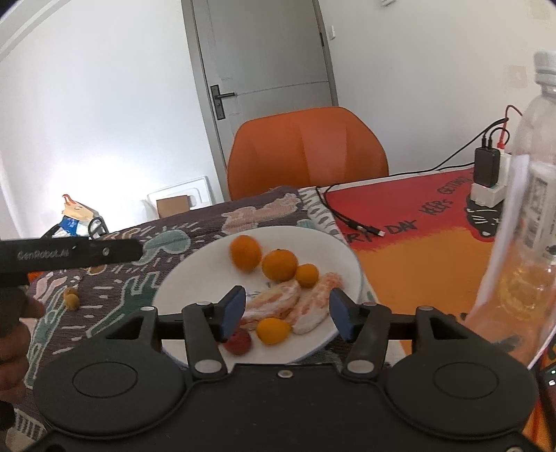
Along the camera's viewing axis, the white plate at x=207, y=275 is 29.1 centimetres out.
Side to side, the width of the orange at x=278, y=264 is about 3.7 centimetres.
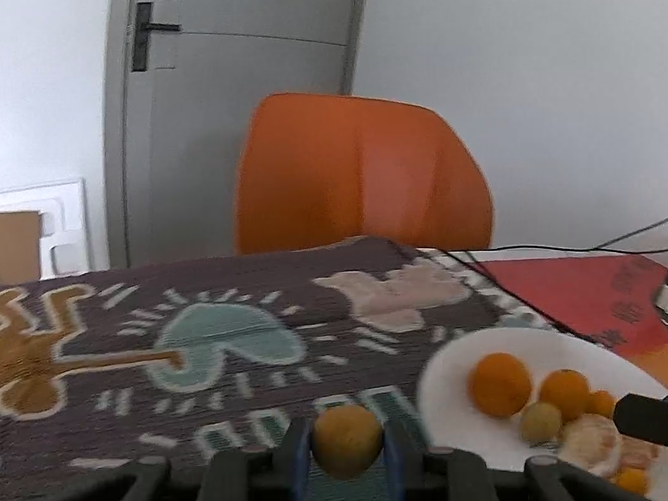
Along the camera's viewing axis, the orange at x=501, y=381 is 29.0 centimetres out.
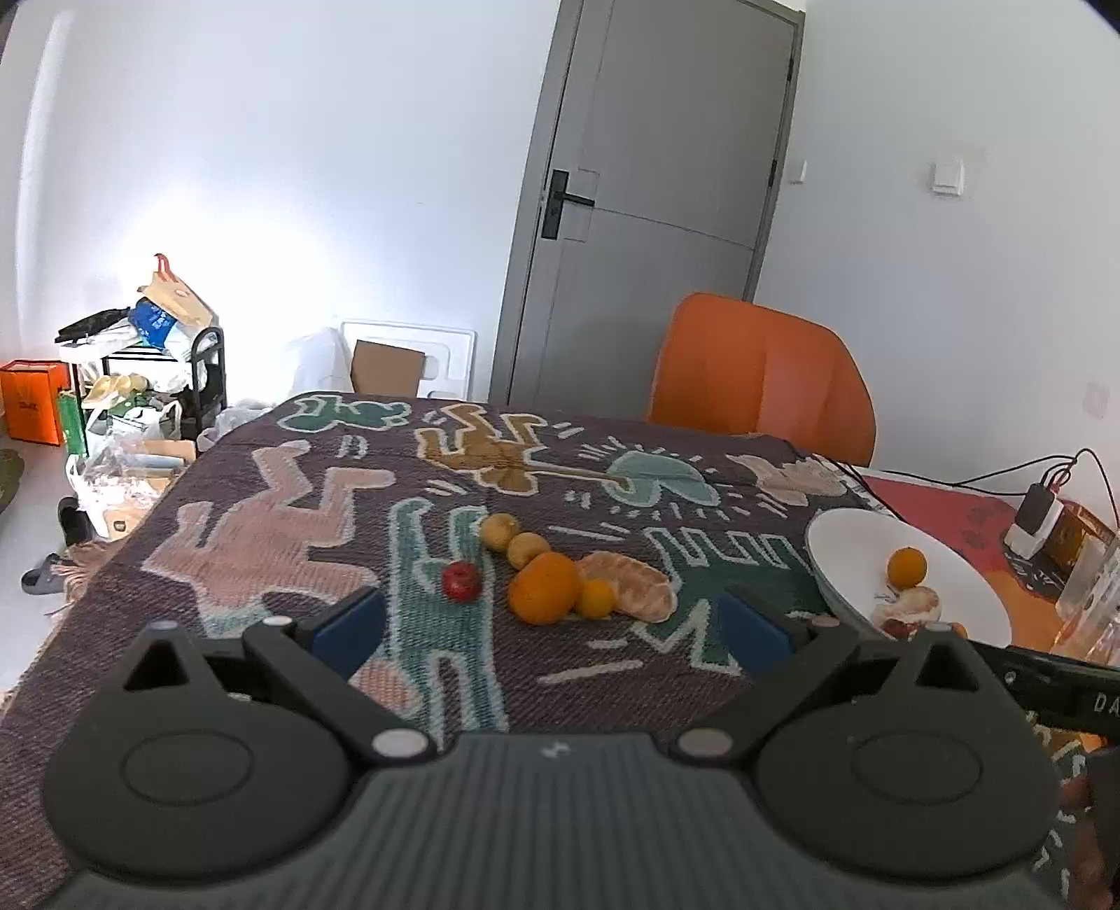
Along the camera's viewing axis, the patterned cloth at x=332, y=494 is 37.4 centimetres out.
